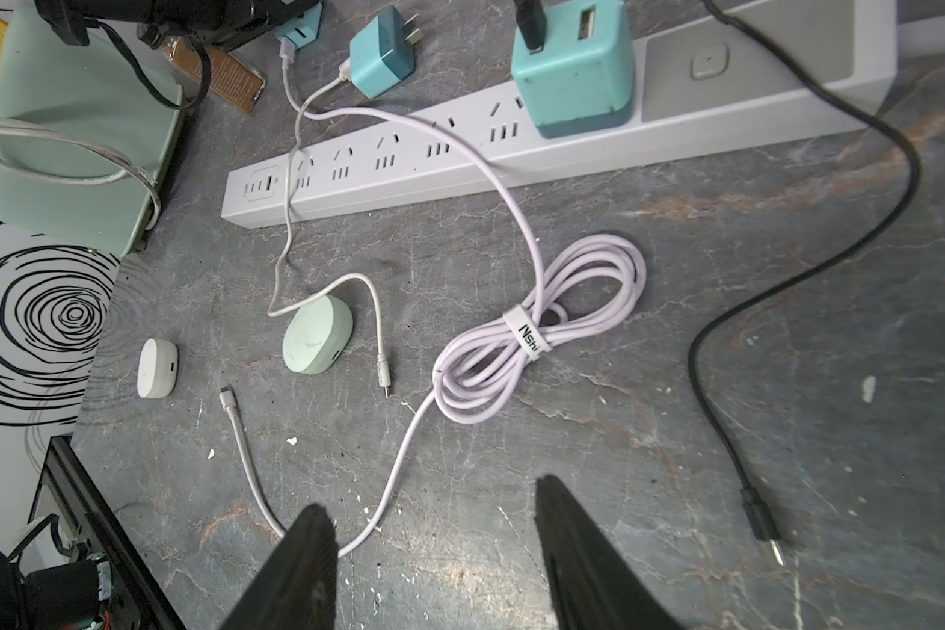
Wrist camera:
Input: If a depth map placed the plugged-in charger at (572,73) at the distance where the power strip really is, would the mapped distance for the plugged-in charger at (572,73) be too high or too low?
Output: too high
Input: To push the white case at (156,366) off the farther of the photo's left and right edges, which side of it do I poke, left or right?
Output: left
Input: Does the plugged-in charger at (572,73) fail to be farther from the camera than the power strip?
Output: yes
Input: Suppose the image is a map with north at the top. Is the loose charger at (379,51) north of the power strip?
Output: yes
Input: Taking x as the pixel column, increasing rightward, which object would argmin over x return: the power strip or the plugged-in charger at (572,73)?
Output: the power strip
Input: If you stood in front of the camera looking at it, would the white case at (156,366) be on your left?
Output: no
